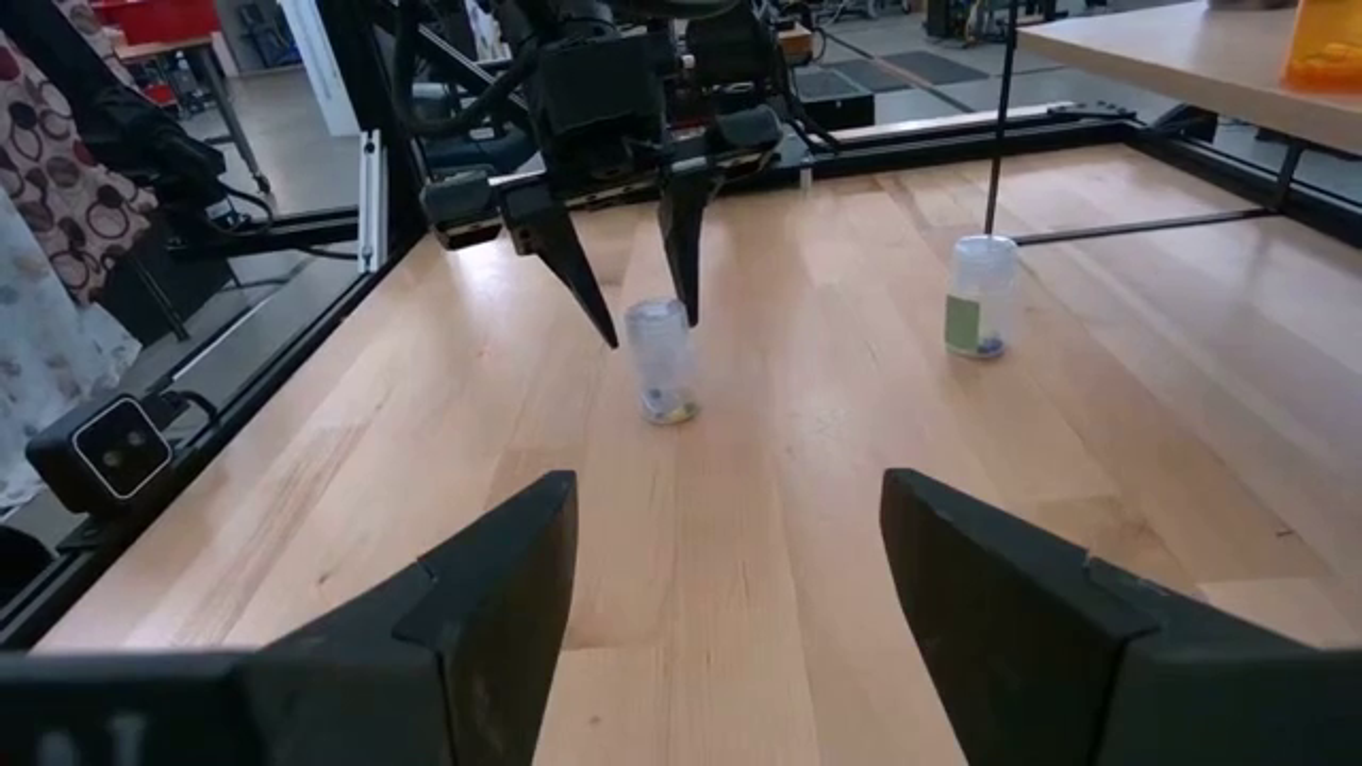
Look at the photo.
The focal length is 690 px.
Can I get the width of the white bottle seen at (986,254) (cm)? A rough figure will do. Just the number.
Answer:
3
